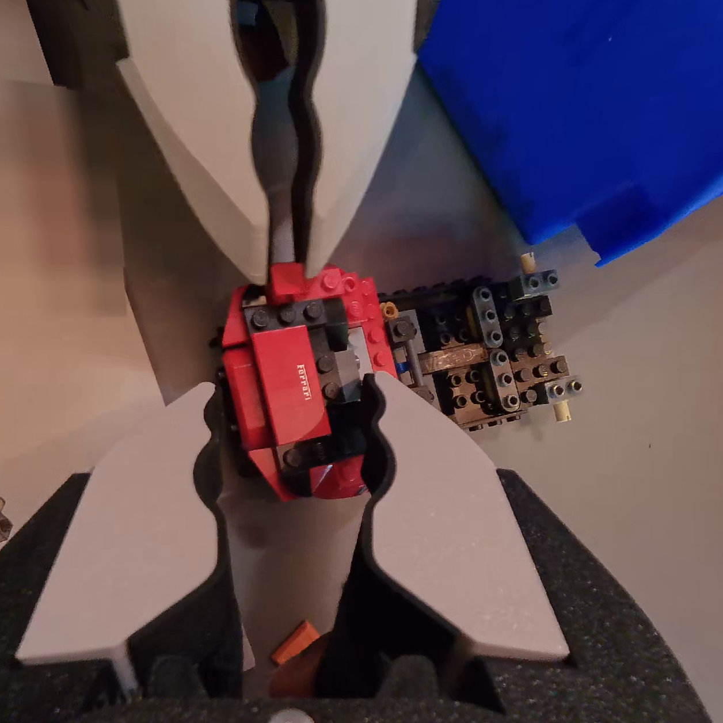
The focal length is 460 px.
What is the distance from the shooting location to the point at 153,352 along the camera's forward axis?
14.3 cm

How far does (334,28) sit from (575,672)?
123 mm

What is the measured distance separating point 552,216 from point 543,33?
53 millimetres

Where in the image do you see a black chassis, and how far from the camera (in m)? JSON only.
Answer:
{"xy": [476, 362], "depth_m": 0.179}

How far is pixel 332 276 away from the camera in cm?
14.4

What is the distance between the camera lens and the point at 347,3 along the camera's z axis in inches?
4.16

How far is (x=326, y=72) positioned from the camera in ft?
0.355

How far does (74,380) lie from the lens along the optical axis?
0.131m

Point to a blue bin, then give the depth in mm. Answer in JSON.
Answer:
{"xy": [643, 46], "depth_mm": 136}

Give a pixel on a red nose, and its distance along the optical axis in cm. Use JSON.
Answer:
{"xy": [285, 392], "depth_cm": 12.7}

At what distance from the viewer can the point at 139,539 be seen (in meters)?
0.070

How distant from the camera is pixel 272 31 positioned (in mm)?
141

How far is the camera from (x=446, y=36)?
7.20 inches

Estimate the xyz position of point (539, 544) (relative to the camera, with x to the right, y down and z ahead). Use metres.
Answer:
(0.029, 0.031, 0.078)

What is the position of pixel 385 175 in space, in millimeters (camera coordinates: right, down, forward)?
(6, -69, 191)

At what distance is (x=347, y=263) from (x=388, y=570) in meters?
0.127
